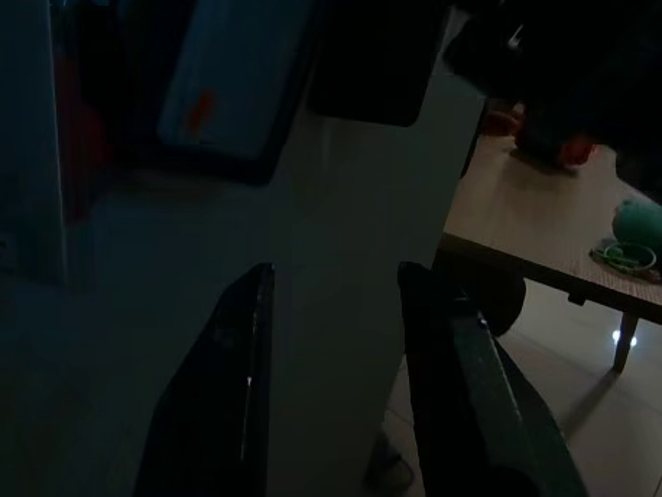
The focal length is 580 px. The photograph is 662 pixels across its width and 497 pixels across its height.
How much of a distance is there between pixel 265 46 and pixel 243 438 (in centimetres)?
17.4

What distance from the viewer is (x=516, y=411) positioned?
7.2 centimetres

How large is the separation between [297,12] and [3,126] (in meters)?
0.118

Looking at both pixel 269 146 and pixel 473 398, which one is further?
pixel 269 146

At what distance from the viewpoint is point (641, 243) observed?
0.586 m

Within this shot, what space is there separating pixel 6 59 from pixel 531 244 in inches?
21.26

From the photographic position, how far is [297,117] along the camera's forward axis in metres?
0.292

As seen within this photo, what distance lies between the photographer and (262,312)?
0.297 feet

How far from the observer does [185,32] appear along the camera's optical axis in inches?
7.26

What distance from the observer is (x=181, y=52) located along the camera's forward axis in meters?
0.187

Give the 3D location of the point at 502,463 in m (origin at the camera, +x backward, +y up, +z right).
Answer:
(-0.066, -0.023, 0.019)

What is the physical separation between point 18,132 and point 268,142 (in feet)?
0.359

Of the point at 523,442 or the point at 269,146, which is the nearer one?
the point at 523,442

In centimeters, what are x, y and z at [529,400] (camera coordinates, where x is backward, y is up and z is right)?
(-7.4, -1.9, 2.4)

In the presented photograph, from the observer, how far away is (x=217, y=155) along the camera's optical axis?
22.1cm

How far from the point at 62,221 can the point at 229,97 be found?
0.081 m

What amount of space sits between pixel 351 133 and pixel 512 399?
274 mm

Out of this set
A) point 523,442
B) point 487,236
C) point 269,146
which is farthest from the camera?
point 487,236

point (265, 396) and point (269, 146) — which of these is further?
point (269, 146)

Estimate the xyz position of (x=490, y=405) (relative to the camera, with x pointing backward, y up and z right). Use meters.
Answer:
(-0.072, -0.019, 0.019)

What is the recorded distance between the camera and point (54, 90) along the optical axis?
140 millimetres

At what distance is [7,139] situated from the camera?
0.480 feet

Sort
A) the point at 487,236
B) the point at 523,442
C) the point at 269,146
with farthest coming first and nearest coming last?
the point at 487,236 → the point at 269,146 → the point at 523,442
